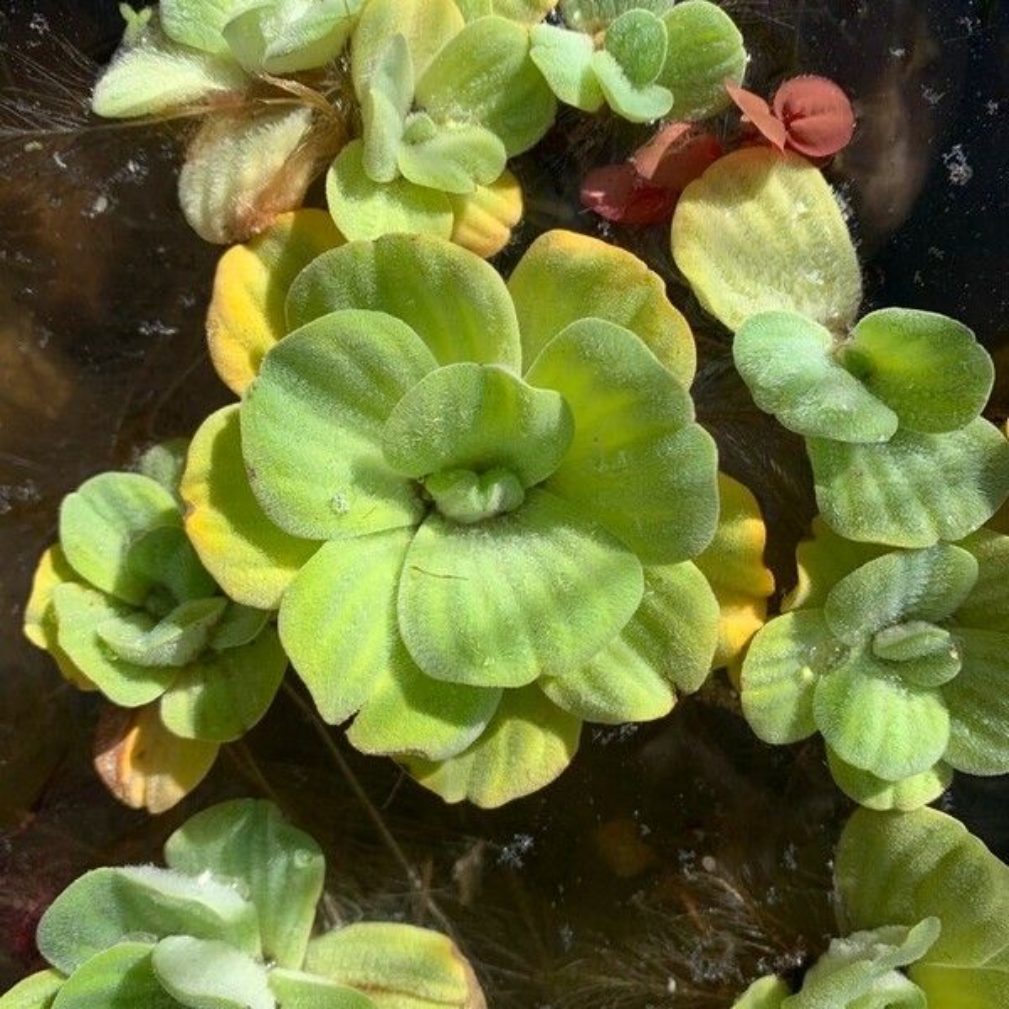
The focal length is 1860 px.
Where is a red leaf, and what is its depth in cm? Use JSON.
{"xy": [814, 115], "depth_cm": 30.0}
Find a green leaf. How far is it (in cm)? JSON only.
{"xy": [515, 594], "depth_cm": 27.7}
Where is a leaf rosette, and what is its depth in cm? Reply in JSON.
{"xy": [470, 505], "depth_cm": 27.7}
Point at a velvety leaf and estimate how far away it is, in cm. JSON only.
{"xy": [631, 443], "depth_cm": 27.2}
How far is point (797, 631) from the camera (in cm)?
29.4
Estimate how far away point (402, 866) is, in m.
0.332
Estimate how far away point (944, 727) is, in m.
0.293
